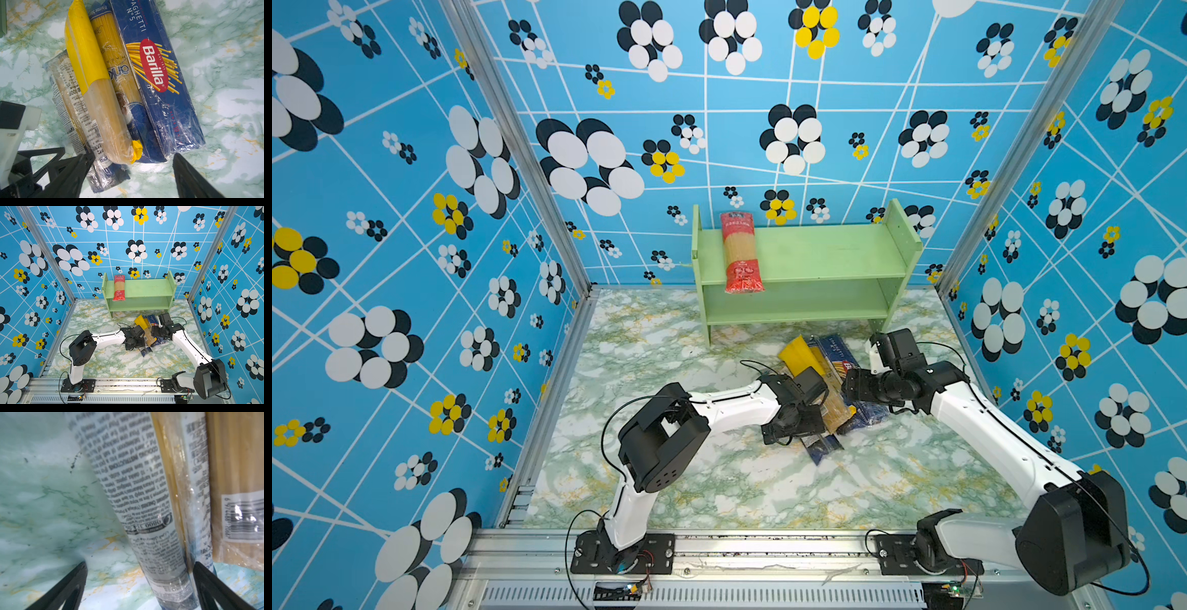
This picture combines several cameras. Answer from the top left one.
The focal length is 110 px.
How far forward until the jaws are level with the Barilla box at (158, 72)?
About 10.2 cm.

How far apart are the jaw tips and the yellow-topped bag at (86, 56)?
About 14.6 cm.

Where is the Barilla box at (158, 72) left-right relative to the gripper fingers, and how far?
4.7 cm to the right.

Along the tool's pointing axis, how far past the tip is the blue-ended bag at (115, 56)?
About 14.0 cm.

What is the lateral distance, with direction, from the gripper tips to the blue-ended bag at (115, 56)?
2.0 cm to the left.

